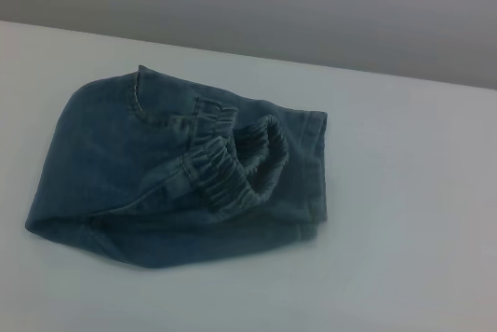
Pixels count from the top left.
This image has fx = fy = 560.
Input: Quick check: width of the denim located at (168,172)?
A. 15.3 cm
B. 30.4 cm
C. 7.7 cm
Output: B
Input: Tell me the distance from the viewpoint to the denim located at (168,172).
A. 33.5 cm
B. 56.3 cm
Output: B
